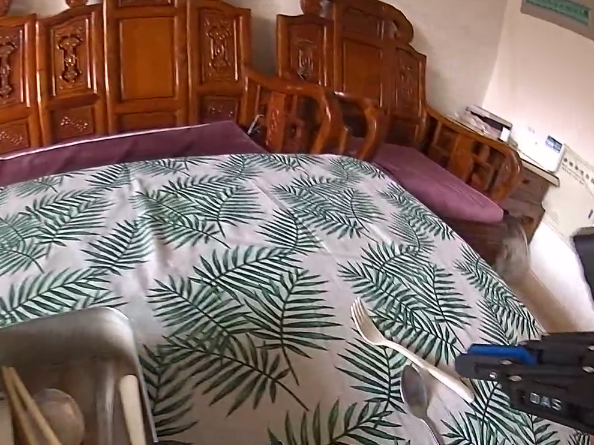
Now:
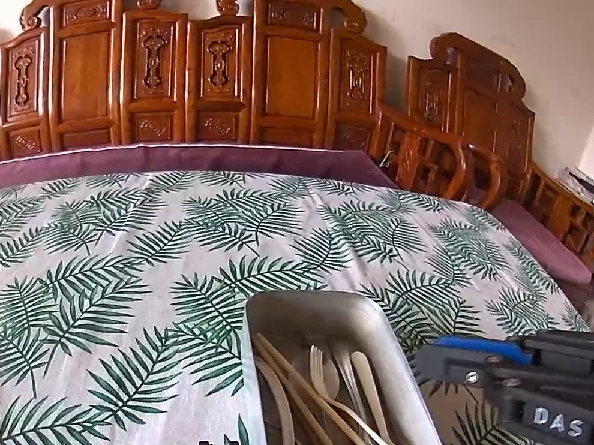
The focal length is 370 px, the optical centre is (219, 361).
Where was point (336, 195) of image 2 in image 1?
[162, 176]
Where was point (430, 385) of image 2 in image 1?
[230, 399]
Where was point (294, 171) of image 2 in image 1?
[143, 156]
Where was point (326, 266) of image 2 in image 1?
[118, 267]
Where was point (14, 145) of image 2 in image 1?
out of view
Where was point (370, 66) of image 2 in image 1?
[233, 32]
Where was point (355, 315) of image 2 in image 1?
[105, 329]
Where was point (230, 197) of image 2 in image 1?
[38, 207]
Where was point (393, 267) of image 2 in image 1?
[208, 248]
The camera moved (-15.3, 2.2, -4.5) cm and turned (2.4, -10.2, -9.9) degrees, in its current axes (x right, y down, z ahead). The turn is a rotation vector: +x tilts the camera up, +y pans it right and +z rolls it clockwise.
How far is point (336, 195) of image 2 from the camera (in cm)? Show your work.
Same point in image 1: (162, 176)
Lens distortion: too large to triangulate
Estimated depth: about 58.2 cm
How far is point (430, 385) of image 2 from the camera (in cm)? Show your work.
Same point in image 1: (230, 399)
Lens distortion: too large to triangulate
Estimated depth: about 31.4 cm
